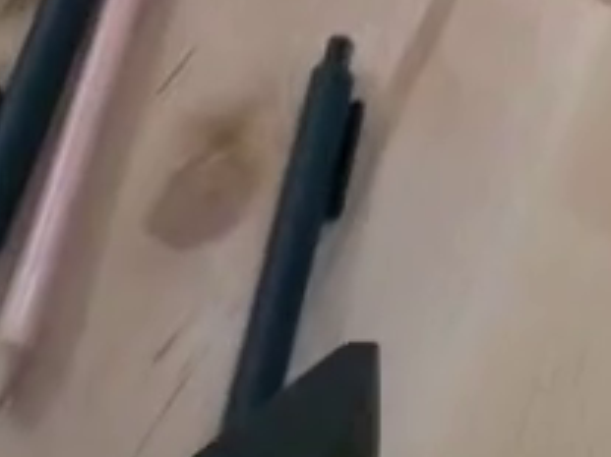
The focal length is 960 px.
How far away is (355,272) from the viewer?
208mm

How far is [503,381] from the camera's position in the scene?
0.205 m

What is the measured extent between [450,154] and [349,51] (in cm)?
3.4

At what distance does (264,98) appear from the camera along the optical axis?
0.723 feet

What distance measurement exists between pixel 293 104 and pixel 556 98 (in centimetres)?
6.7

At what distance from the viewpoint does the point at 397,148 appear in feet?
0.727

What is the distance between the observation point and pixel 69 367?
191 millimetres

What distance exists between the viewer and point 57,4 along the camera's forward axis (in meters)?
0.212

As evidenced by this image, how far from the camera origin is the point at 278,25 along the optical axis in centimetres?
22.8

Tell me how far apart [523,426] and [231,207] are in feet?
0.257

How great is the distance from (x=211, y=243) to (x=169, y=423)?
0.038 m

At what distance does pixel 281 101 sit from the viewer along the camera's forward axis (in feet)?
0.726

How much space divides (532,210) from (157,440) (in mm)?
99

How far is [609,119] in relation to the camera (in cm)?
23.6

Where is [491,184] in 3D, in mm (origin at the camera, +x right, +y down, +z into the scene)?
(44, -11, 223)

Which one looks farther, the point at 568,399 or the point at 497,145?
the point at 497,145

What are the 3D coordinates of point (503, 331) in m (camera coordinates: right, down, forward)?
(0.044, 0.023, 0.209)

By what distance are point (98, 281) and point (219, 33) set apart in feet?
0.213

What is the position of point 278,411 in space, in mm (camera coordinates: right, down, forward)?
(-2, 16, 86)
